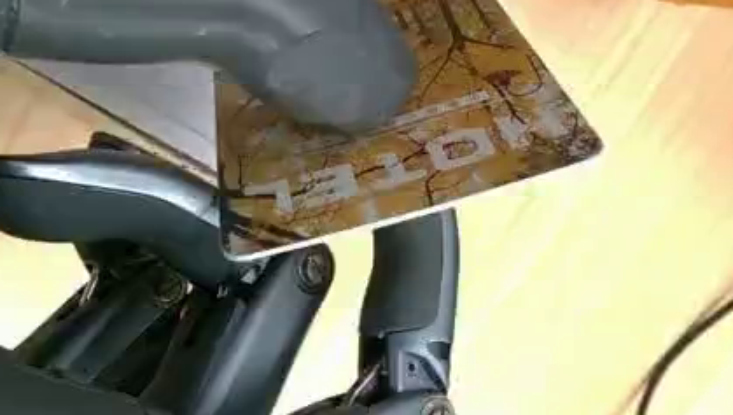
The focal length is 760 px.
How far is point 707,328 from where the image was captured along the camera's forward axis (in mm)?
348

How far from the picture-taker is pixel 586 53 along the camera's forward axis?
10.65 inches

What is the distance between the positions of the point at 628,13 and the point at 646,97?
0.034 meters

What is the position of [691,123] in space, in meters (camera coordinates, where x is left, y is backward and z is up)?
(-0.132, -0.305, 0.034)

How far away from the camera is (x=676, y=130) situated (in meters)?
0.303

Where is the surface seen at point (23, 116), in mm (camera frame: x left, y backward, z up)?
(90, -203, 24)

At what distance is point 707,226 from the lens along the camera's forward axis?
33.1cm

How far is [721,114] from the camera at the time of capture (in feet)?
1.025

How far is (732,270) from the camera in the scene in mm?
350

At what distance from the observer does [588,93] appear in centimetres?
27.7

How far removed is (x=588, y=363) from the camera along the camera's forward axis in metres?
0.325

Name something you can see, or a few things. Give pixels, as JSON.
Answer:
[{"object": "card", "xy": [420, 111]}]
